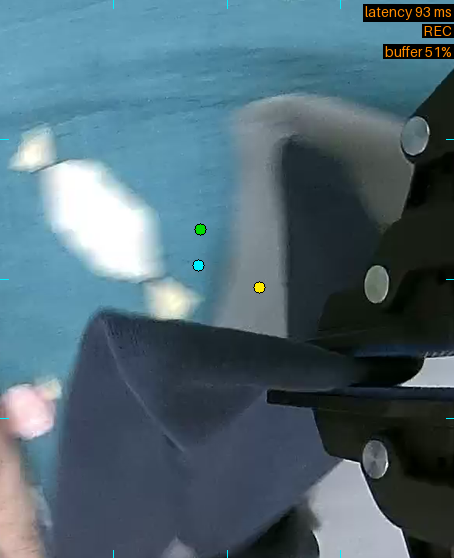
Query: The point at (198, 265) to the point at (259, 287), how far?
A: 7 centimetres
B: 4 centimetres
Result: B
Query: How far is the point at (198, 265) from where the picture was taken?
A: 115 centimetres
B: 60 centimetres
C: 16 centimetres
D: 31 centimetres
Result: D
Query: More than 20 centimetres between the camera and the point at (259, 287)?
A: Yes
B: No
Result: A
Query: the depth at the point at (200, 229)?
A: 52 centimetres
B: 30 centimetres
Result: B
